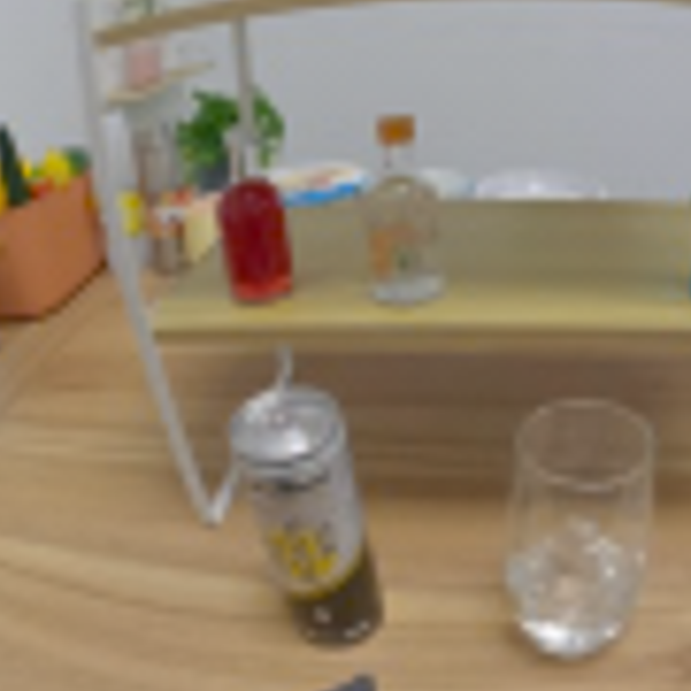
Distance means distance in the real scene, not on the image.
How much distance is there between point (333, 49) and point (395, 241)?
1.916 metres

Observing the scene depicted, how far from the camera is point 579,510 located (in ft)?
0.842

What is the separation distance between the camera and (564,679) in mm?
311

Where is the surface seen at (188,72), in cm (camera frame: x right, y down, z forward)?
(-43.1, -66.8, 156.2)

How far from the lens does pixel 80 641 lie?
38.2cm

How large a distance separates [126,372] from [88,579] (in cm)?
27.6

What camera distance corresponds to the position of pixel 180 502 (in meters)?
0.486

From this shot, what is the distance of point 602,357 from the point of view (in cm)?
57.1

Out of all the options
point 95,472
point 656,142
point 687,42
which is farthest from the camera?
point 656,142

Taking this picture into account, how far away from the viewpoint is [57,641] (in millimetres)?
383

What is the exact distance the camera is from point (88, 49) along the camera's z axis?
0.973ft

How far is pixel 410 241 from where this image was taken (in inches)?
13.16

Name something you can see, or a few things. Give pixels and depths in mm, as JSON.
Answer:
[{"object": "two-tier shelf", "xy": [564, 310], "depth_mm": 331}, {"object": "orange basket", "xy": [26, 241], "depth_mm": 757}, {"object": "red bottle", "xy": [257, 234], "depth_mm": 361}]

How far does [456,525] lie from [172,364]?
0.359 m

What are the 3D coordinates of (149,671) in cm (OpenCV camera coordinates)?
(-12.9, 18.8, 35.7)

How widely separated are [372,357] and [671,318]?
34.6 centimetres

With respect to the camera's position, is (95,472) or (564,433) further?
(95,472)

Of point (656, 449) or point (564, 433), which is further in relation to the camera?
point (656, 449)
